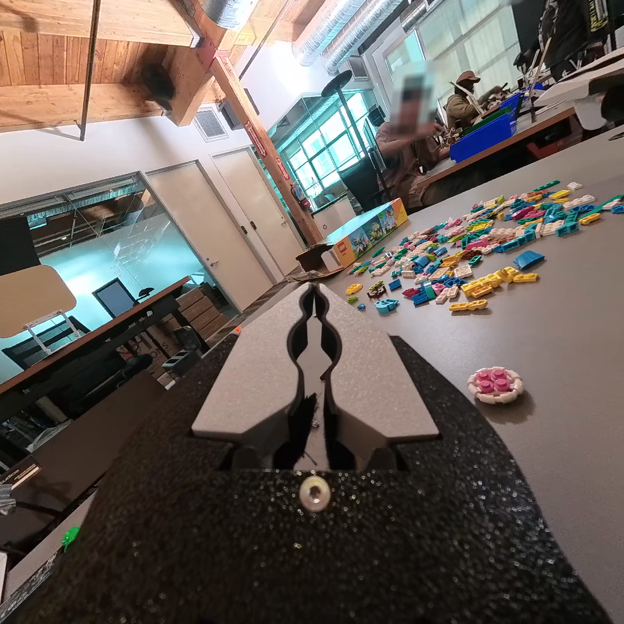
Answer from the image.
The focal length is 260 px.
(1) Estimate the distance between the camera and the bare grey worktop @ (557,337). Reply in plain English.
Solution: 6.8 inches, roughly.
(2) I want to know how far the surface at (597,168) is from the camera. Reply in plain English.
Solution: 14.2 inches, roughly.
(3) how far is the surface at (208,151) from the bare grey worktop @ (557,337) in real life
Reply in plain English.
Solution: Estimated: 209.5 inches.
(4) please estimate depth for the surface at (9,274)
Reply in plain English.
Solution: 44.0 inches.
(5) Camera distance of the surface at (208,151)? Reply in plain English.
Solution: That's 171.6 inches.
